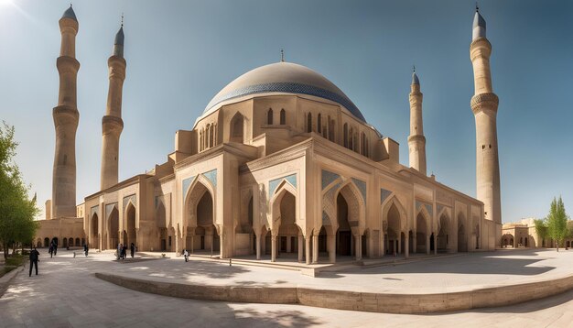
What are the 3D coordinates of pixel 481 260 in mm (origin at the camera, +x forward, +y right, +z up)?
(18141, 10709, -5292)

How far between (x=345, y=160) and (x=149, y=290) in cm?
997

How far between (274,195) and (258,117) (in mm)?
8333

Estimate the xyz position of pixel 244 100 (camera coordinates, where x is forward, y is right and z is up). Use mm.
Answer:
(22594, -2842, 4342)

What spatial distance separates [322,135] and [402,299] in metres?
16.6

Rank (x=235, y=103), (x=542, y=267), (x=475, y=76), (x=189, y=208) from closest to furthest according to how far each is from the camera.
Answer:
(x=542, y=267) → (x=189, y=208) → (x=235, y=103) → (x=475, y=76)

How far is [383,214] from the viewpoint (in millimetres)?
18109

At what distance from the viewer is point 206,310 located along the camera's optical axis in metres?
6.83

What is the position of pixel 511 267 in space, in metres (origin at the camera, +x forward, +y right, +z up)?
(14.38, 9.76, -4.51)

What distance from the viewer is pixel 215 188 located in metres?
17.2

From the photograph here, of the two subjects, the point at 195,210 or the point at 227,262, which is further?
the point at 195,210

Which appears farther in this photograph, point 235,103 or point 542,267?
point 235,103

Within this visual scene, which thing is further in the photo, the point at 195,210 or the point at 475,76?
the point at 475,76

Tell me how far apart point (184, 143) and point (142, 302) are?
19380 mm

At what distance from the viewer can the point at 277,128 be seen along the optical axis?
66.1 feet

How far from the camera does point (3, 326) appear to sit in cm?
571

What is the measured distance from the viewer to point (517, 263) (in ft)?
54.5

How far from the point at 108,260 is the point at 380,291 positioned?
15588 mm

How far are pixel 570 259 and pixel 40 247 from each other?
41.6 metres

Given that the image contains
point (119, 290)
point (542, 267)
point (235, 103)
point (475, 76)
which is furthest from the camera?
point (475, 76)

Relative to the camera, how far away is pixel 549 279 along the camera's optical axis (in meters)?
8.15

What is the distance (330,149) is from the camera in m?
14.6

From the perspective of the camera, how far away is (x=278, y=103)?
22.0m
